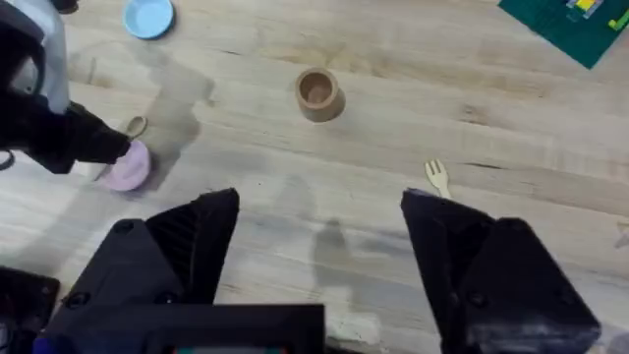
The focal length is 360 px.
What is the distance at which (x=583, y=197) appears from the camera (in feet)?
1.601

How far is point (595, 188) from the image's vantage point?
1.603ft

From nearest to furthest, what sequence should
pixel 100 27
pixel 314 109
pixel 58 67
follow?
pixel 58 67 < pixel 314 109 < pixel 100 27

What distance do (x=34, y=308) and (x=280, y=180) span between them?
15.17 inches

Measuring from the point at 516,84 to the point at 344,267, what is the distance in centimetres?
35.9

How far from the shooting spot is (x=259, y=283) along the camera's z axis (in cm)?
49.7

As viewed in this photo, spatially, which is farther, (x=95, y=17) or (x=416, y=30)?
(x=95, y=17)

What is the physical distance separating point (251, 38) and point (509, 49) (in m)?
0.384

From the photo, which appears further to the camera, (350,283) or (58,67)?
(350,283)

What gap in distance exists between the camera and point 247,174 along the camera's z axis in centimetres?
52.1

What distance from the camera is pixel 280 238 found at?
504mm

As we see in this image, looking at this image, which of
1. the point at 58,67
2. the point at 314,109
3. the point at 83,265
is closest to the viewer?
the point at 58,67

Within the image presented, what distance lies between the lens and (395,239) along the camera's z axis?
1.620 feet

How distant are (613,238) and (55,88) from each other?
674 millimetres

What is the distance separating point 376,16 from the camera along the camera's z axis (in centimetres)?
54.5

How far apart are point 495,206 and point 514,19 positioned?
0.922ft

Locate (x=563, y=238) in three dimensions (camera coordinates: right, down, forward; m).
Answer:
(0.328, 0.089, 0.481)

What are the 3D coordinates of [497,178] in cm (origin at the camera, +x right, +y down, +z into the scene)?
(24.8, 0.9, 49.8)

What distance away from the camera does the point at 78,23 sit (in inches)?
22.59

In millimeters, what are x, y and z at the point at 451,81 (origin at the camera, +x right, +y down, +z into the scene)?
(193, -133, 523)

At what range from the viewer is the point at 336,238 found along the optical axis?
49.9 cm

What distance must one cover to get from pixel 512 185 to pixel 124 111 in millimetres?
576

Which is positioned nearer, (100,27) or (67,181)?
(67,181)
